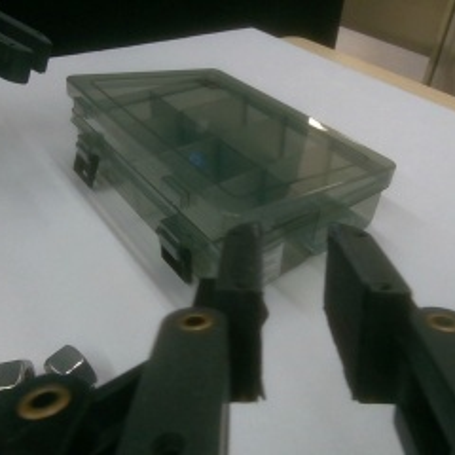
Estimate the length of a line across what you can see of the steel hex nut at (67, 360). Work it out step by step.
Actual size ≈ 1.7 cm
Opposite edges: (50, 356), (92, 368)
Size in the image = √((92 − 50)² + (368 − 356)²) = 44 px
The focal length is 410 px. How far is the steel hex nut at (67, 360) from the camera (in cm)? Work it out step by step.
Depth = focal length × actual size / size in the image = 410 × 1.7 / 44 = 15.8 cm
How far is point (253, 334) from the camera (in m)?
0.080
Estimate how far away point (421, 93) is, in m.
0.531
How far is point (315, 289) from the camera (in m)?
0.236
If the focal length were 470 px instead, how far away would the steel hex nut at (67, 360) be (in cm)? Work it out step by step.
Depth = focal length × actual size / size in the image = 470 × 1.7 / 44 = 18.2 cm
